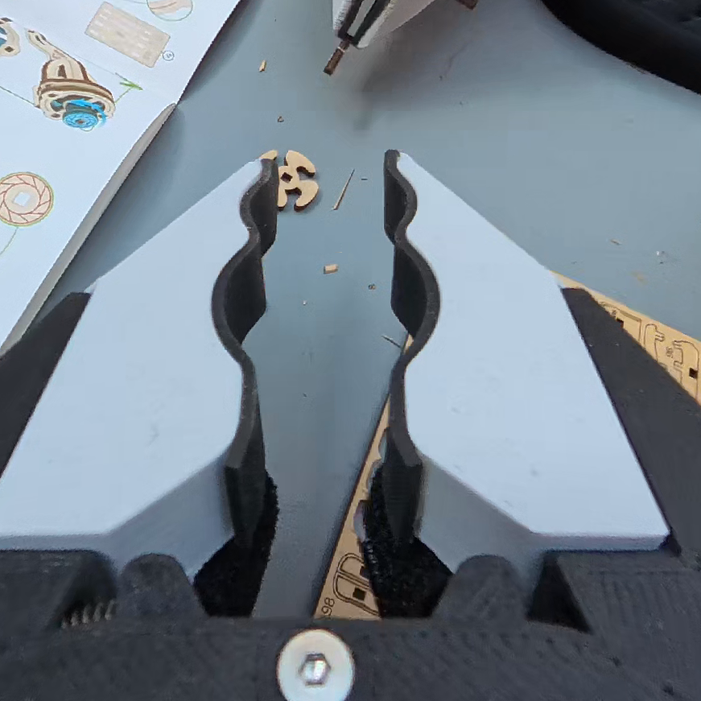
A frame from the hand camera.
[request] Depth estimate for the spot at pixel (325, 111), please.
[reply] 8.5 in.
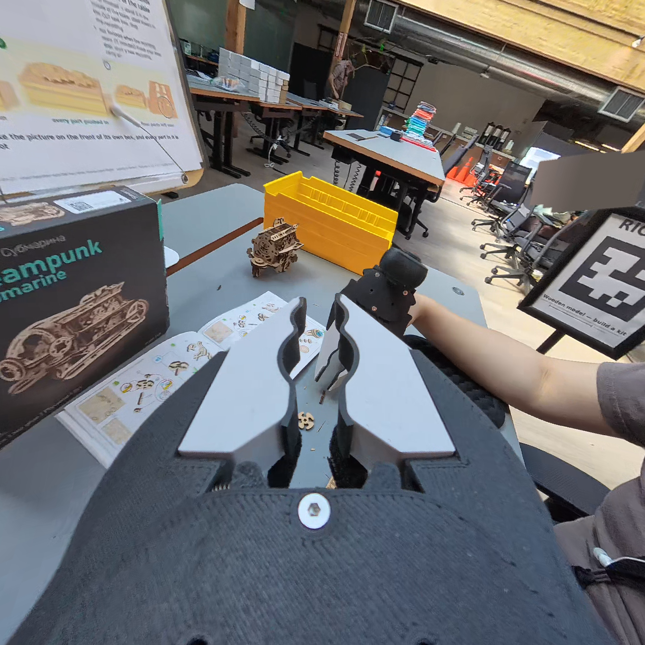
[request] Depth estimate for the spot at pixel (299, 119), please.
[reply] 159.8 in.
